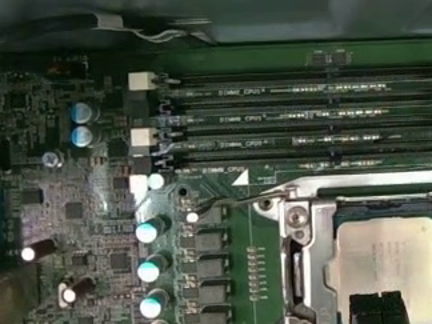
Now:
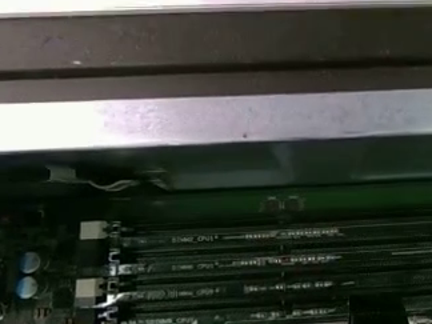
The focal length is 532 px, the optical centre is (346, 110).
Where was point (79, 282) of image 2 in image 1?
[133, 131]
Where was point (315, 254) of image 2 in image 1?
[363, 107]
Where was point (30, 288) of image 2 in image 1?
[84, 137]
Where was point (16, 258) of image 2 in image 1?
[67, 108]
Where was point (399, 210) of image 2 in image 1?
out of view
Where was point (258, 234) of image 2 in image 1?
[305, 87]
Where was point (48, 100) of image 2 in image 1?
out of view
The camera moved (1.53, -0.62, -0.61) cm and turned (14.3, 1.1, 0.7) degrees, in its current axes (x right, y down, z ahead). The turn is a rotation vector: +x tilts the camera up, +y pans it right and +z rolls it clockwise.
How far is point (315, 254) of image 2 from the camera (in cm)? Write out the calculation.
Same point in image 1: (363, 107)
Lens distortion: small
Corrected for the turn = (363, 107) rotated by (-14.3, -1.1, -0.7) degrees = (354, 242)
Disparity in x = 354 − 315 = 39 px
Pixels from centre = 354 − 346 = 8 px
Depth = (focal length × move right − pixels from centre × move ahead) / disparity = (532 × 1.53 − 8 × (-0.61)) / 39 = (813.96 − (-4.88)) / 39 = 818.84 / 39 = 21.0 cm
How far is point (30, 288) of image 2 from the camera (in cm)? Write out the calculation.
Same point in image 1: (84, 137)
Lens distortion: too large to triangulate
Depth by eye ≈ 19.3 cm
